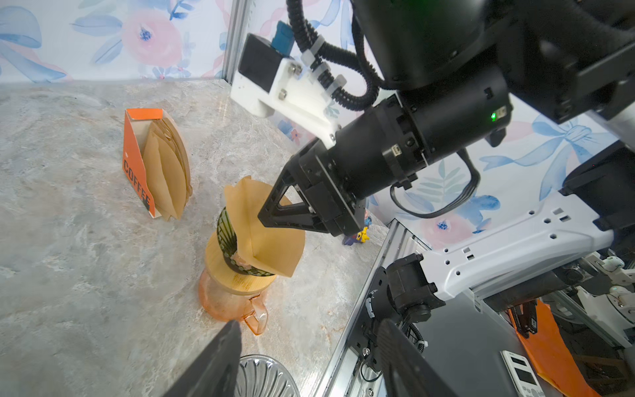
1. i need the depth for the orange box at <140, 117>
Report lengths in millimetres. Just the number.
344
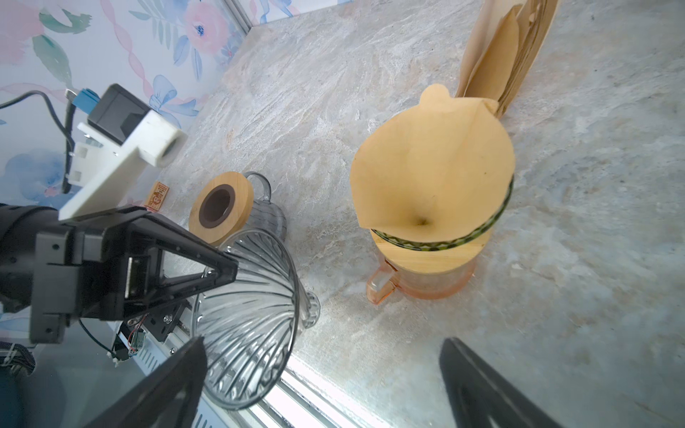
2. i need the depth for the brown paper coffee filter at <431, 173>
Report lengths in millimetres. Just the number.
190
